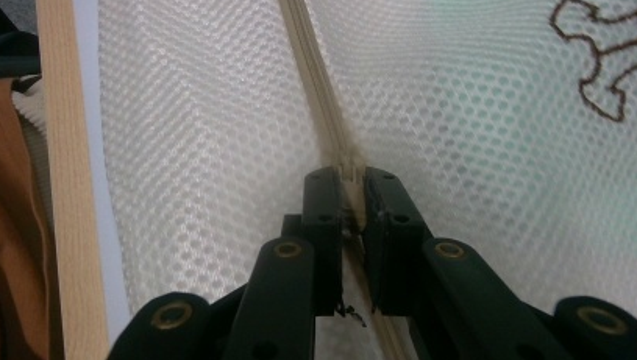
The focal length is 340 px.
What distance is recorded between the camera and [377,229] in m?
0.08

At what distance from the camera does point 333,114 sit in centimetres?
11.9

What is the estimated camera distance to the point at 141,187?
0.403 feet

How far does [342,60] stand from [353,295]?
3.43 inches

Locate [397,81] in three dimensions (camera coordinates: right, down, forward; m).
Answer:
(0.030, -0.037, 0.128)

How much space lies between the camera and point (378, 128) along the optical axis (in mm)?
120

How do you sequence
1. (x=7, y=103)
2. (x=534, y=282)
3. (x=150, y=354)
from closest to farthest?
(x=150, y=354)
(x=534, y=282)
(x=7, y=103)

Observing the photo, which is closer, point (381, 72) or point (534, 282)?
point (534, 282)

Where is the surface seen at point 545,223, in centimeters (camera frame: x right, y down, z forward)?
(6.9, 1.3, 10.3)

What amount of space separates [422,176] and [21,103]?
0.22 meters

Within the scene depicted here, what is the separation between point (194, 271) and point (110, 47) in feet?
0.35

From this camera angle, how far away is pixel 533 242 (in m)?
0.10

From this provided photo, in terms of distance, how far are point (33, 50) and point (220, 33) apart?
210 millimetres

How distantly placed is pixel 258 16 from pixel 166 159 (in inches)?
2.66

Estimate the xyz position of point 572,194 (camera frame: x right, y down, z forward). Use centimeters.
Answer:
(8.1, 0.4, 10.8)

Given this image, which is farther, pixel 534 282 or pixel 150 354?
pixel 534 282

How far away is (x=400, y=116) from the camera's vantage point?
0.398ft

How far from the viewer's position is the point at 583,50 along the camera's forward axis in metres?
0.13

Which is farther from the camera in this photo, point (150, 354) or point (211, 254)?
point (211, 254)

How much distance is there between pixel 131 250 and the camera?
0.12m

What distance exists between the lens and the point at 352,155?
0.11m

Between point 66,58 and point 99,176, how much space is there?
0.07m

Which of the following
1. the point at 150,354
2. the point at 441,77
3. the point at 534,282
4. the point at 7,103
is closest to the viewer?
the point at 150,354
